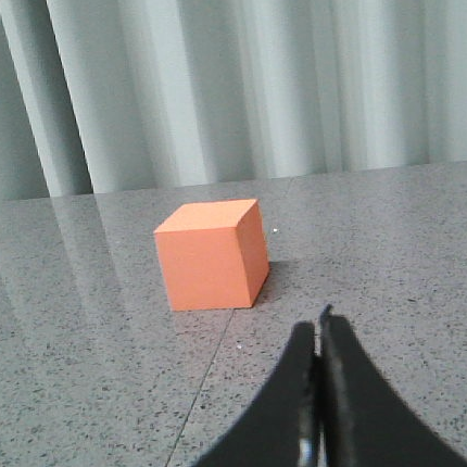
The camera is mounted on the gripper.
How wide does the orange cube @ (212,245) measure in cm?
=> ~8.3cm
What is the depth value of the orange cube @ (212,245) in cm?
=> ~36.8cm
